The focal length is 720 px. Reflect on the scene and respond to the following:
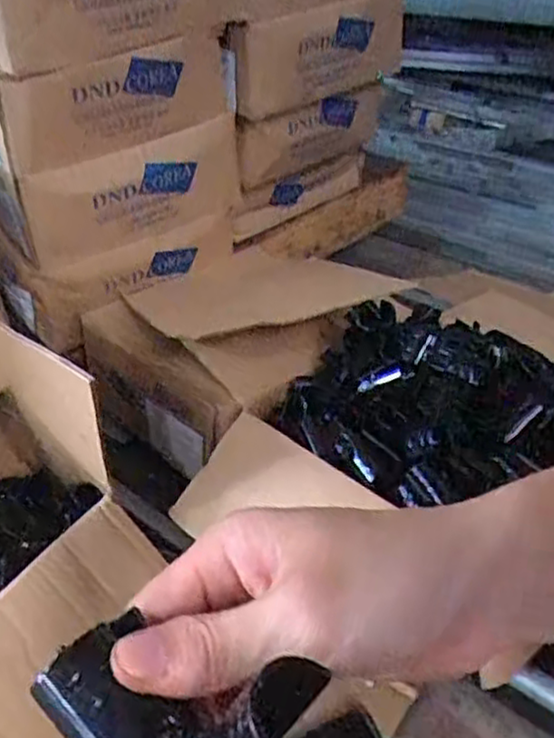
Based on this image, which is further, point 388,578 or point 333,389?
point 333,389

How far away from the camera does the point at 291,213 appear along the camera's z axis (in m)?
1.253

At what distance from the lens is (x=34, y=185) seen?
33.22 inches

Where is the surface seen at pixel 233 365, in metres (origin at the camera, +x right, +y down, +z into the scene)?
(-0.051, -0.004, 0.853)

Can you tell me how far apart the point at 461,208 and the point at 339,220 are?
39.0 cm

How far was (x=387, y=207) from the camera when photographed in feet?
4.928

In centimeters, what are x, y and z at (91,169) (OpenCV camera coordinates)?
(-23.3, -24.9, 88.3)

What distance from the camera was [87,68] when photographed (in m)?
0.824

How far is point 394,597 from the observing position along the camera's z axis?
0.772ft

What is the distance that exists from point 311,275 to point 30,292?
0.471m

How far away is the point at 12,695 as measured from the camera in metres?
0.660

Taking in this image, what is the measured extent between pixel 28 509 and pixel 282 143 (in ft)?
2.332

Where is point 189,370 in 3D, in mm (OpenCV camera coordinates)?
(-103, 1, 847)

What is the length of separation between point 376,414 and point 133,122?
501mm

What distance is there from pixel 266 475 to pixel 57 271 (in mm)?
413

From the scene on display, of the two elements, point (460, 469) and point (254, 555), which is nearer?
point (254, 555)

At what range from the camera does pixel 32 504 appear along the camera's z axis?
802 mm

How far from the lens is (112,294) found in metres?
0.989

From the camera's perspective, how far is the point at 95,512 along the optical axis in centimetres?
71.9

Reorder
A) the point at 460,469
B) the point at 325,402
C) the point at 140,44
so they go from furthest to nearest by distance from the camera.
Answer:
the point at 140,44 → the point at 325,402 → the point at 460,469

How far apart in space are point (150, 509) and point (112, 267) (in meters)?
0.330

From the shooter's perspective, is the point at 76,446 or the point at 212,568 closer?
the point at 212,568

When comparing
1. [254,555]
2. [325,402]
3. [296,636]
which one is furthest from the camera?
[325,402]
